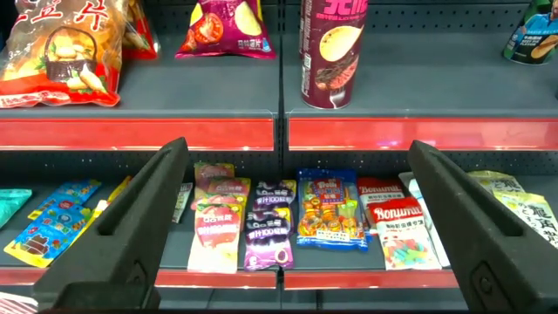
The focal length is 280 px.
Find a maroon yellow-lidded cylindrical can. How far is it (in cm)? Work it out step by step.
Location: (331, 52)
Opposite edges: (302, 53), (359, 54)
Apparent size = √((359 - 302)² + (54 - 53)²) = 57 px
Physical size ≈ 6.4 cm
Distance from the camera = focal length × physical size / apparent size = 280 × 6.4 / 57 = 31.4 cm
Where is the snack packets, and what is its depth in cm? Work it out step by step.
Location: (265, 231)
Opposite edges: (245, 224), (293, 226)
Apparent size = √((293 - 245)² + (226 - 224)²) = 48 px
Physical size ≈ 11.7 cm
Distance from the camera = focal length × physical size / apparent size = 280 × 11.7 / 48 = 68.2 cm
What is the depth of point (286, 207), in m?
0.723
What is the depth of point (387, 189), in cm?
76.3
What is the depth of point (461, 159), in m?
0.804
